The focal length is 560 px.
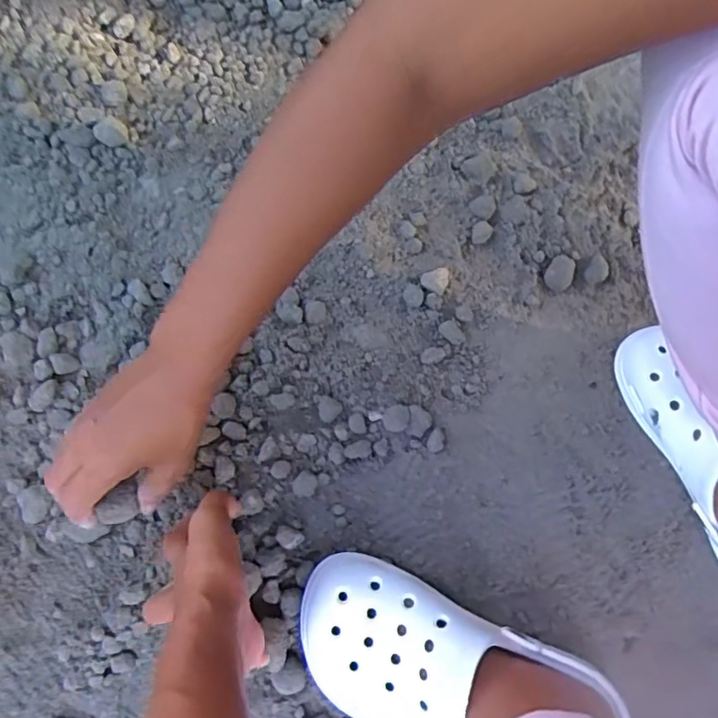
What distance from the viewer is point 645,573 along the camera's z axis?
1.495 ft

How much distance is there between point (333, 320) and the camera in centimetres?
51.8

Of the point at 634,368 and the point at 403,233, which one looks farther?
the point at 403,233

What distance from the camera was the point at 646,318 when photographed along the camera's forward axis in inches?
20.50

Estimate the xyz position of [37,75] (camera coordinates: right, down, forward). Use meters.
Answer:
(-0.302, -0.267, 0.530)

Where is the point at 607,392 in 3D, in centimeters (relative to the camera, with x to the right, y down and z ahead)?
(22.0, 3.0, 49.9)

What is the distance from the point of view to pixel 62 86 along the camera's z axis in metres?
0.530

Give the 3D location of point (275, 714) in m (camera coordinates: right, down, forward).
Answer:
(-0.064, 0.272, 0.432)

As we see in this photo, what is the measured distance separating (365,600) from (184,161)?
1.383ft

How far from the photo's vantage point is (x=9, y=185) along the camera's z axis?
20.86 inches

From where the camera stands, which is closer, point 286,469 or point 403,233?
point 286,469

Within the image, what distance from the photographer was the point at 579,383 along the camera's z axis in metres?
0.501

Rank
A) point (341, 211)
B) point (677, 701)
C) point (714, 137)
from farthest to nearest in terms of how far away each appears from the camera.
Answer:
point (677, 701) > point (341, 211) > point (714, 137)

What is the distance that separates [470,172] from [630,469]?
1.003 feet

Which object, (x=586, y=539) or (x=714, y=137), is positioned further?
(x=586, y=539)

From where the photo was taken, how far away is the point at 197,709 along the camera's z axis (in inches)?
9.63

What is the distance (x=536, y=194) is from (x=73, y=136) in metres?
0.441

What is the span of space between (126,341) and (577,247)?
425mm

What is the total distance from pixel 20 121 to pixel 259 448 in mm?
380

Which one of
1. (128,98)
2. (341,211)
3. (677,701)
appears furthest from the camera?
(128,98)

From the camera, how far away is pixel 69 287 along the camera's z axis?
1.659 feet

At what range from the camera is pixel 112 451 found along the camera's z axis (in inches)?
14.17

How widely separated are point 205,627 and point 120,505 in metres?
0.151
